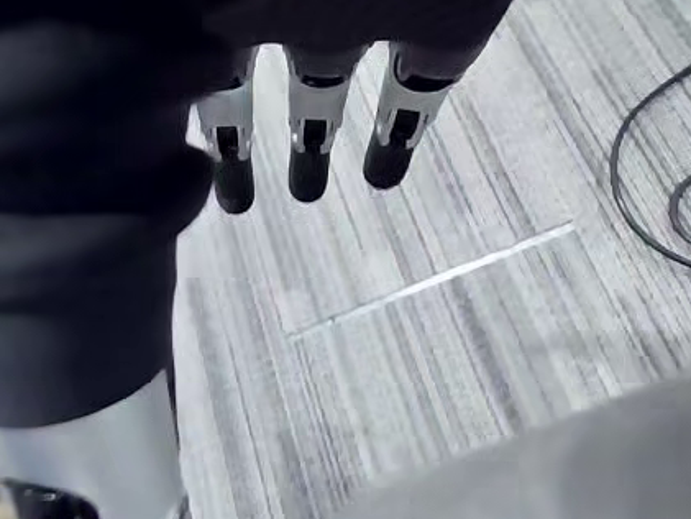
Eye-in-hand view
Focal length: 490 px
Depth of point (665, 188) from the viewer? Give it in centimetres. No need to be exact.
Answer:
~49 centimetres
Tell me which of point (334, 482) and point (74, 383) sits nearer to the lens.
Answer:
point (74, 383)
i need the depth for point (263, 196)
Give it in centimetres. No need to be exact.
Answer:
~66 centimetres
